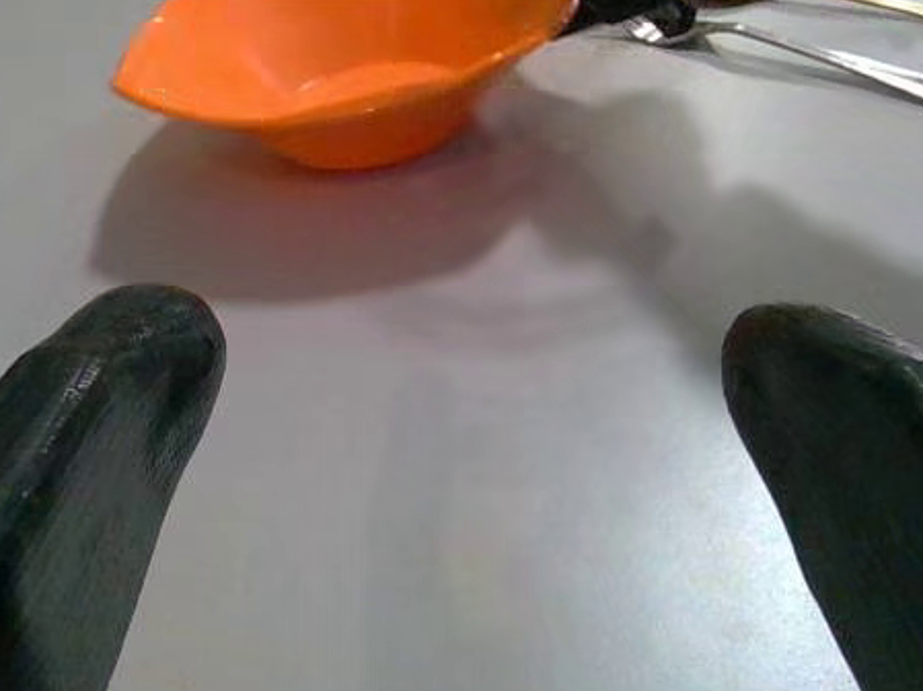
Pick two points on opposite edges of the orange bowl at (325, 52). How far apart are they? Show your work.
Physical span ≈ 17.1 cm
Opposite edges: (115, 78), (564, 24)
Span in the image = √((564 - 115)² + (78 - 24)²) = 452 px
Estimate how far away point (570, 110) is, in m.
0.33
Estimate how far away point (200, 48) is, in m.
0.37
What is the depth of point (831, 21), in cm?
34.6
